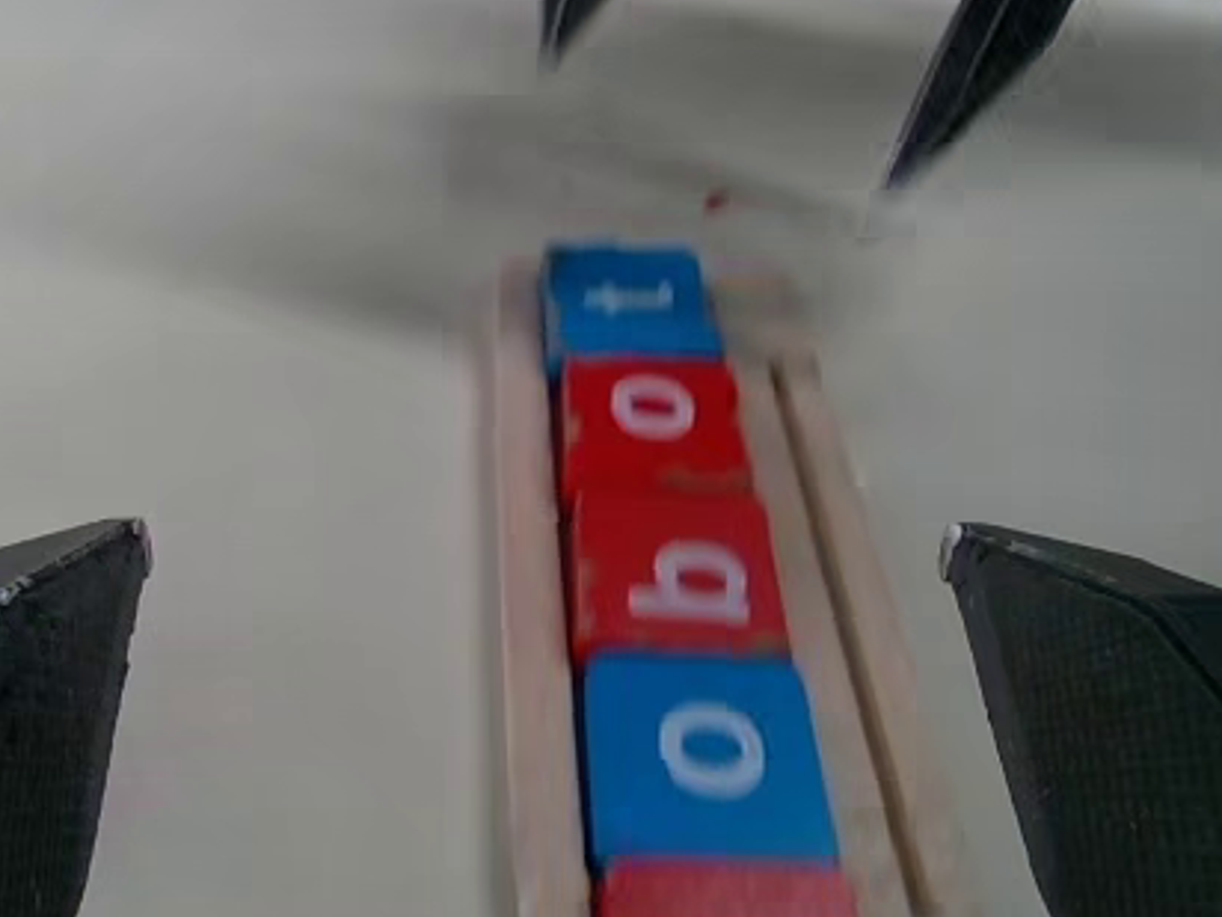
<question>Say the depth of the blue block at (701,770). In cm, please. Round it. Answer in a sentence.</question>
<answer>The camera is 14 cm from the blue block at (701,770).</answer>
<question>The blue block at (701,770) width? In cm, please. Round it. Tell me briefly.</question>
<answer>3 cm</answer>
